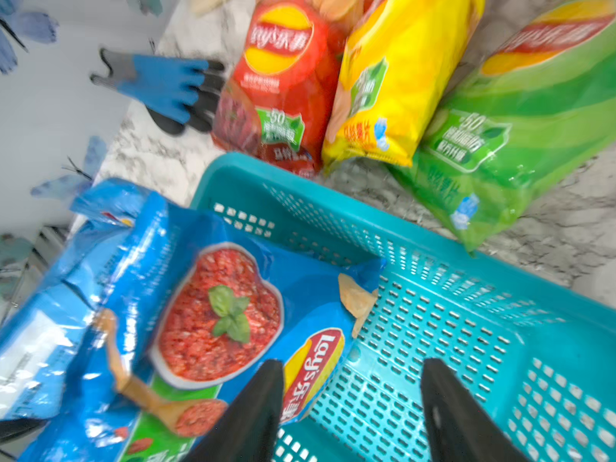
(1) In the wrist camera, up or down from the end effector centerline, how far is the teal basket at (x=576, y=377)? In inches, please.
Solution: 3.0 inches down.
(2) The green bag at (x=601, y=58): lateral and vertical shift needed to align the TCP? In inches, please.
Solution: 5.7 inches right; 4.1 inches up.
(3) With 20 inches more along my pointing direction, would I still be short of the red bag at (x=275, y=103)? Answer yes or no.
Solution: No.
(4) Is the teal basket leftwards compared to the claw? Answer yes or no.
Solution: No.
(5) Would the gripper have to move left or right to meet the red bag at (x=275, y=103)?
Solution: Left.
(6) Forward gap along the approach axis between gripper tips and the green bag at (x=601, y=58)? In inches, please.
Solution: 4.4 inches.
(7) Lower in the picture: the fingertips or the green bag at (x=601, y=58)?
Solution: The fingertips.
